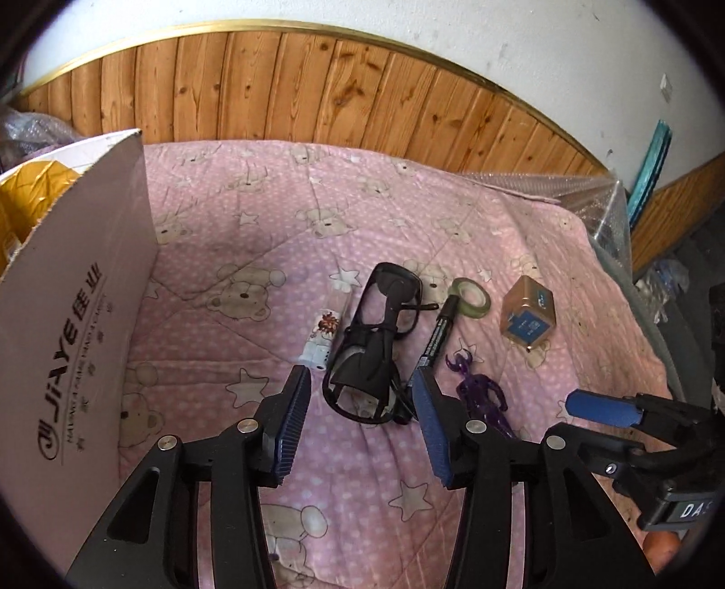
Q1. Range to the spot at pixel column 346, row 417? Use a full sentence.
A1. From where the picture was taken, the spot at pixel column 346, row 417 is about 155 millimeters away.

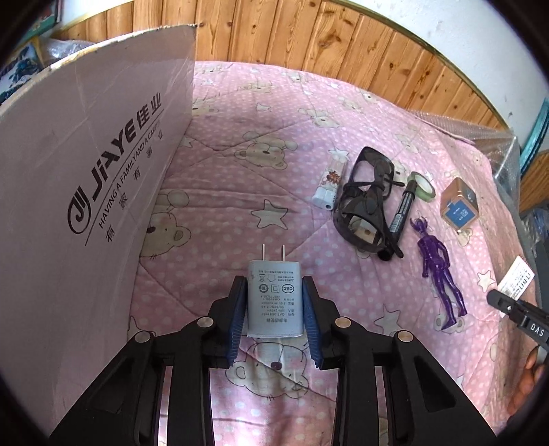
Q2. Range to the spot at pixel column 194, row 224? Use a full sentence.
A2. From where the picture was taken, the spot at pixel column 194, row 224 is about 148 millimeters away.

